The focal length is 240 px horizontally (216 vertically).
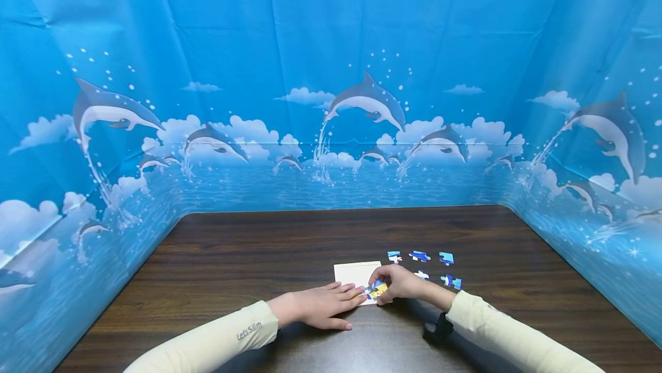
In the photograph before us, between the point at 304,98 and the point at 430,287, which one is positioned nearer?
the point at 430,287

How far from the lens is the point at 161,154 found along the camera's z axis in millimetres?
630

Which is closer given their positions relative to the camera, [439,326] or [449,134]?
[439,326]

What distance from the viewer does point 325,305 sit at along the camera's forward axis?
0.421m

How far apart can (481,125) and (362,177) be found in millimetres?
332

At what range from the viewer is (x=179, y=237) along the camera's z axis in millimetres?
682

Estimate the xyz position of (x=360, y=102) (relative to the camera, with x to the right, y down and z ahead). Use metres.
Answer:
(0.051, -0.216, 0.571)

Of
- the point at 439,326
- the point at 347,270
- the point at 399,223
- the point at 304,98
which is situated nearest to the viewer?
the point at 439,326

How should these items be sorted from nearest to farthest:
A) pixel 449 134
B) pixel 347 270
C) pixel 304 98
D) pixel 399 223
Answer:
1. pixel 304 98
2. pixel 449 134
3. pixel 399 223
4. pixel 347 270

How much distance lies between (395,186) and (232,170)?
46.1cm

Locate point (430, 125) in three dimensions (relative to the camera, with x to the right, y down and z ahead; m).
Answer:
(0.226, -0.165, 0.600)

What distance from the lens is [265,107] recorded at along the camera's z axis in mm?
572

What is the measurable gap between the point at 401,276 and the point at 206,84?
1.988ft

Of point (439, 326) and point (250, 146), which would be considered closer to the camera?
point (439, 326)

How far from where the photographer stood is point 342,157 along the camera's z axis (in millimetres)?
654

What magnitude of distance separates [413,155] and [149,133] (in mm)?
657

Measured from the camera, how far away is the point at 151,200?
24.24 inches

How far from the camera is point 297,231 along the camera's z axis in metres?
0.679

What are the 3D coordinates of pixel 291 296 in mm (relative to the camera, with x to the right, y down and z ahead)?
(-77, 201, 400)

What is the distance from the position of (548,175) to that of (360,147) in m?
0.458

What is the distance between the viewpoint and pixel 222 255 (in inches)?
23.80

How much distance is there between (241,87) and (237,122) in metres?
0.090

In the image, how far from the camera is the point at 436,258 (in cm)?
58.1
